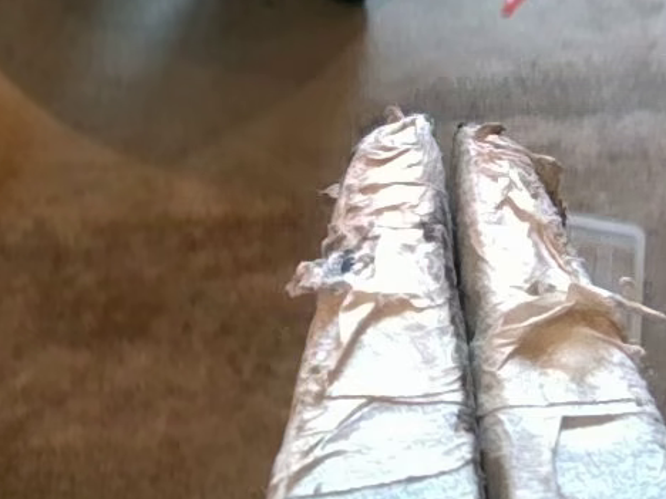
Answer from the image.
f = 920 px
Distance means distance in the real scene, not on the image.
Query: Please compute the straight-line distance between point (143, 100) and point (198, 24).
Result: 0.130 meters
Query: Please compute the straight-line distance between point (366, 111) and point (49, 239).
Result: 0.355 meters
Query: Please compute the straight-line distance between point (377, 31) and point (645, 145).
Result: 0.332 meters
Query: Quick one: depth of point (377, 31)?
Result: 1.073 meters
